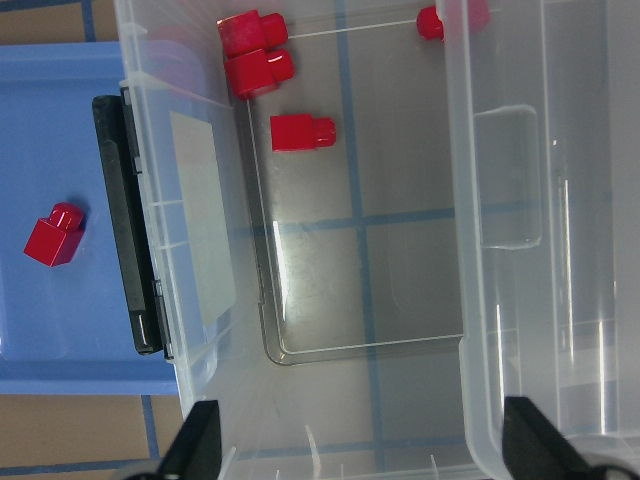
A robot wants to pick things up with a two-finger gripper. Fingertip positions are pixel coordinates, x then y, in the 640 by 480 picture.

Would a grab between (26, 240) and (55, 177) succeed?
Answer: No

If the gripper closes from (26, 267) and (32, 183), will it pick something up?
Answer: No

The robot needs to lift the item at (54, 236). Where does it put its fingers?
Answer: [[58, 274], [69, 190]]

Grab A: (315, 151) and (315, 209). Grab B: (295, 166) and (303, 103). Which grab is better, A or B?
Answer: B

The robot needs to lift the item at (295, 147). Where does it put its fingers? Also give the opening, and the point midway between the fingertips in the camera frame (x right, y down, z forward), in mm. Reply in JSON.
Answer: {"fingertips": [[302, 106], [307, 163]], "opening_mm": 53, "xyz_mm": [-16, -101, 437]}

